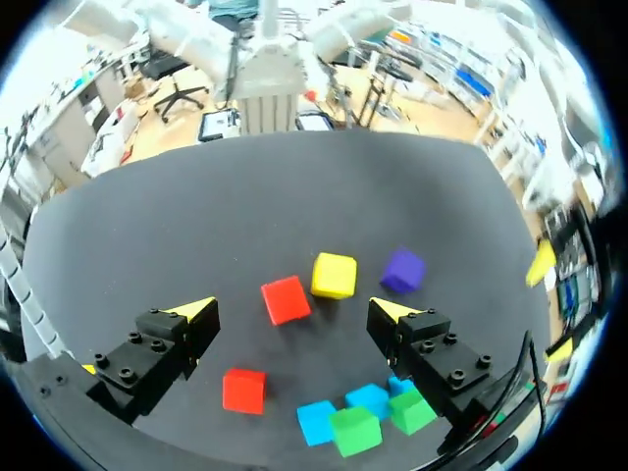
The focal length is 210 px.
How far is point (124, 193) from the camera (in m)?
0.205
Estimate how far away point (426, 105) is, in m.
1.942
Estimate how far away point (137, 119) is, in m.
1.358
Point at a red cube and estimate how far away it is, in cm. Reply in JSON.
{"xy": [285, 294], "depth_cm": 15.0}
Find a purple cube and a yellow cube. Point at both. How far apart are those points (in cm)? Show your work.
Purple cube: pixel (404, 272), depth ≈ 16.6 cm
Yellow cube: pixel (335, 274), depth ≈ 16.0 cm
Offset in the image plane ≈ 6.6 cm
Depth offset = 16.6 - 16.0 = 0.6 cm
Distance = √(offset in the image plane² + depth offset²) = √(6.6² + 0.6²) = 6.6 cm
